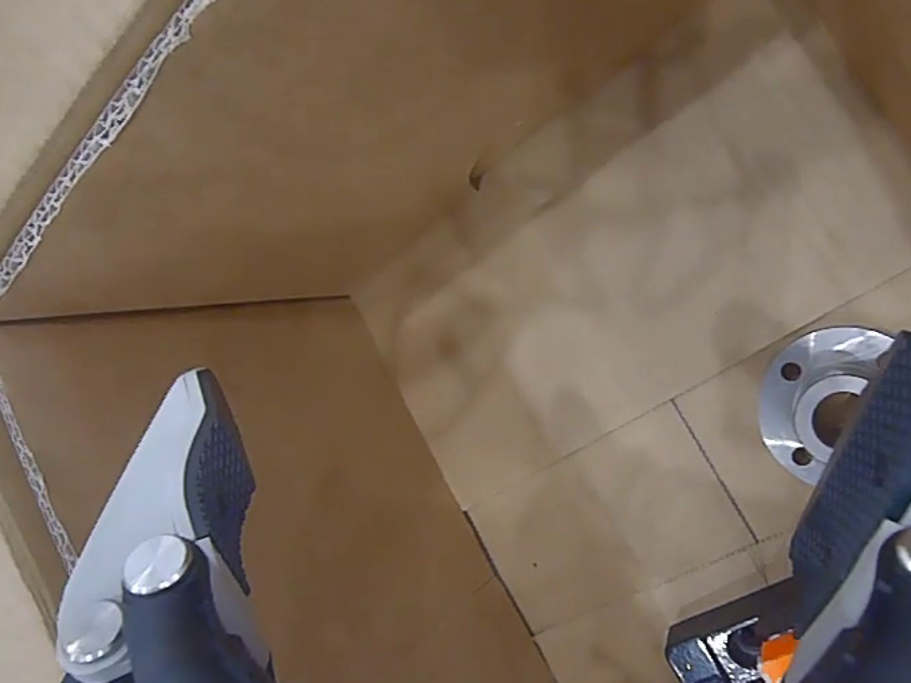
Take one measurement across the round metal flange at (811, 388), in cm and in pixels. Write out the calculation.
Actual size ~ 5.0 cm
Endpoints: (775, 456), (845, 327)
Size in pixels = sqrt((845 - 775)**2 + (456 - 327)**2) = 147 px
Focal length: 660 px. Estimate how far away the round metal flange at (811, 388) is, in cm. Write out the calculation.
Distance from the camera = focal length * actual size / size in pixels = 660 * 5.0 / 147 = 22.4 cm
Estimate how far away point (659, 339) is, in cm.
25.2
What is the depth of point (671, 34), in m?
0.238
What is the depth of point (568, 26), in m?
0.200
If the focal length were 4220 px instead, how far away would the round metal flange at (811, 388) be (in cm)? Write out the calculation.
Distance from the camera = focal length * actual size / size in pixels = 4220 * 5.0 / 147 = 143.5 cm
